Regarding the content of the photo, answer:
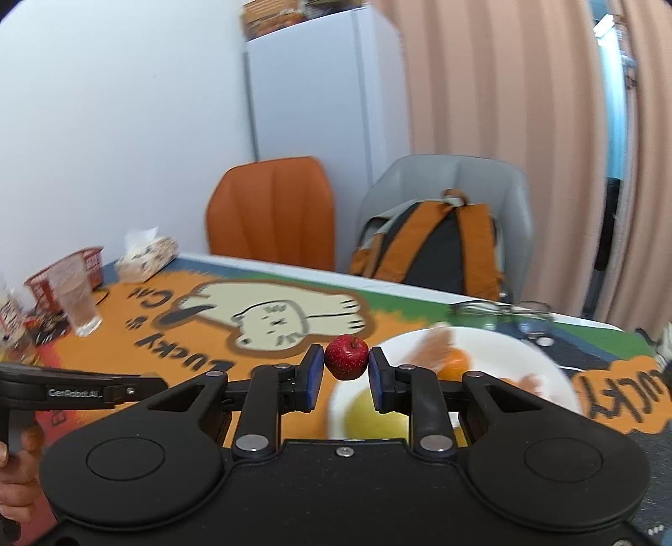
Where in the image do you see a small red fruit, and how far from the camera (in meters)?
(347, 357), 0.123 meters

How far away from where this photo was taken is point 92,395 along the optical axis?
0.13 meters

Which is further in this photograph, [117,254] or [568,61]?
[568,61]

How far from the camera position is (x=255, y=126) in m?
1.12

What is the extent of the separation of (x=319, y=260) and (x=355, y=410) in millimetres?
880

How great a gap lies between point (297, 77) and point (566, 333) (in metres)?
1.12

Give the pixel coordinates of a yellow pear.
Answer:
(377, 417)

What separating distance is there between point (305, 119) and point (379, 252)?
645 mm

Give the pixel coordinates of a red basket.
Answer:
(92, 266)

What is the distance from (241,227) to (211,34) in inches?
30.87

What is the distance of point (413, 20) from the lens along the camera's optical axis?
3.445ft

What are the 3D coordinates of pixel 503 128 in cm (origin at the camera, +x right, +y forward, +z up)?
(68.1, 111.6, 64.5)

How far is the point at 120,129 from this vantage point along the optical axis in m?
0.67

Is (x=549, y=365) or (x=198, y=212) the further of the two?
(x=198, y=212)

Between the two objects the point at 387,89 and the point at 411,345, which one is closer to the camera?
the point at 411,345

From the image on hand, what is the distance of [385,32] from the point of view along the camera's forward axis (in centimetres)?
90.7

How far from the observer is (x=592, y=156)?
0.95m

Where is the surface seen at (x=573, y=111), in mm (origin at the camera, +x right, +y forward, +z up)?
(966, 915, 705)

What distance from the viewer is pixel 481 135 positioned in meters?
1.18

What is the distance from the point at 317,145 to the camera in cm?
105.0
